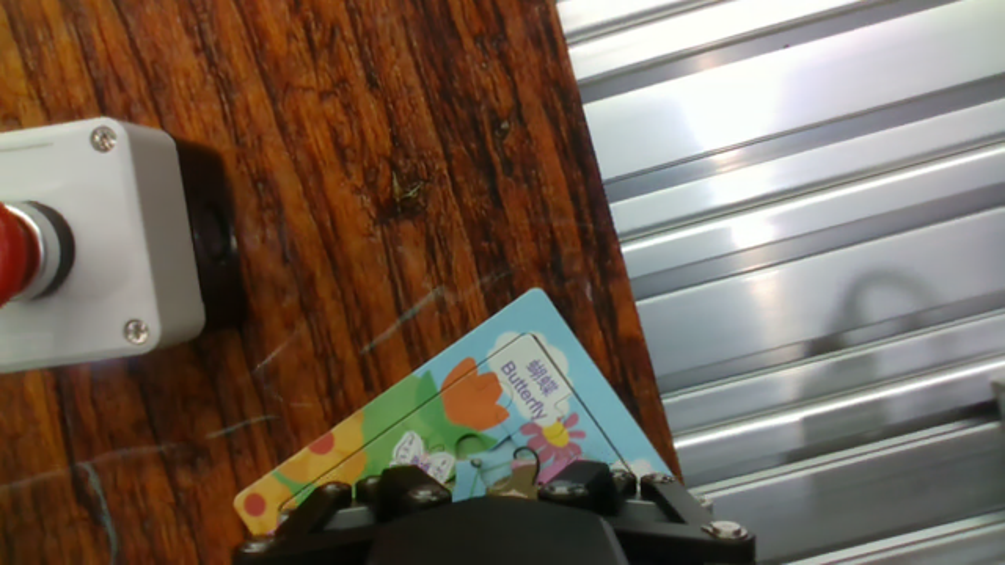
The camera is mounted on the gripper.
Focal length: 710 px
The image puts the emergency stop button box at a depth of 21 cm.
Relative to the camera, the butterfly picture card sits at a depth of 27 cm.
